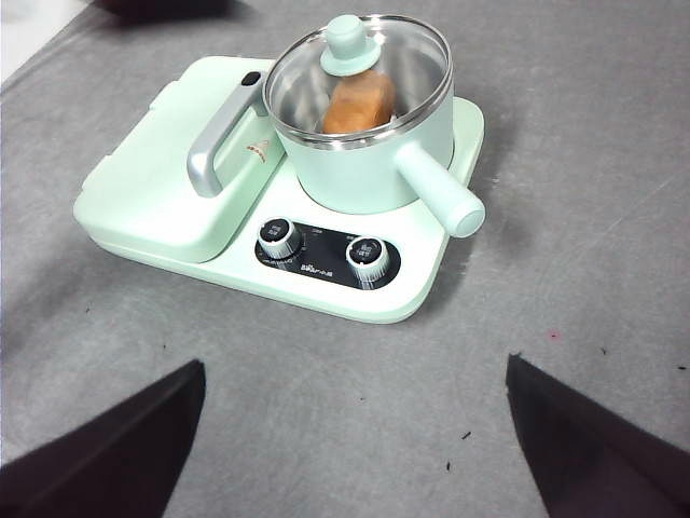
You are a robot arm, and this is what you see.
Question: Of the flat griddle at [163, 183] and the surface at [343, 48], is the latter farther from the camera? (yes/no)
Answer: No

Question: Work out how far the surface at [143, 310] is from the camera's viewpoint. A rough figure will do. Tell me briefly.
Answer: Close to 0.49m.

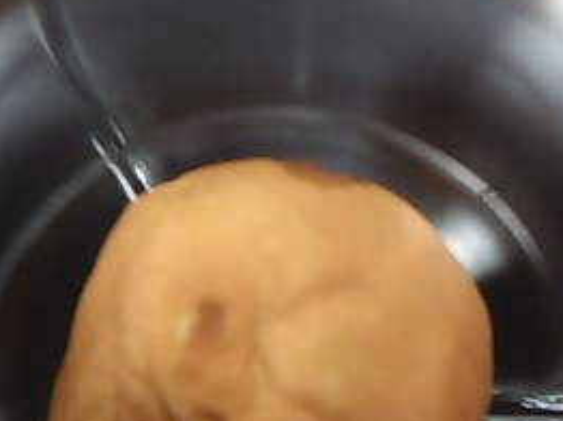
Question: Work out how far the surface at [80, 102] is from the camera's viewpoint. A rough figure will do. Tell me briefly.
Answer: Close to 0.16m.

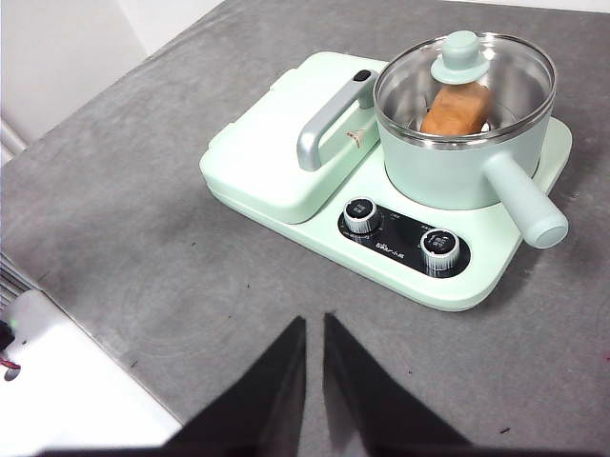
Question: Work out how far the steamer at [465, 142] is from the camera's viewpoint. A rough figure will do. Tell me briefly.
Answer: Close to 0.35m.

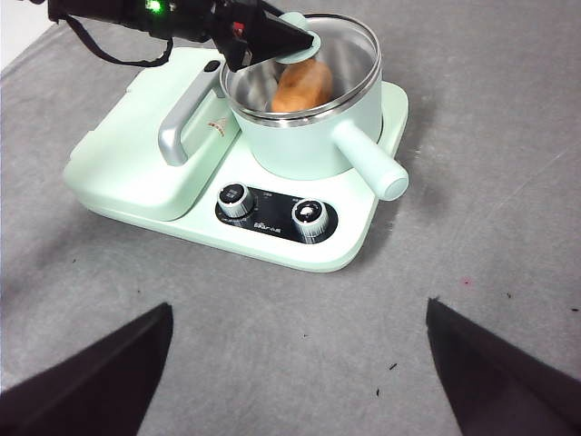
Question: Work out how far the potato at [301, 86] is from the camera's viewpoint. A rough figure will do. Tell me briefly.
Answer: Close to 0.39m.

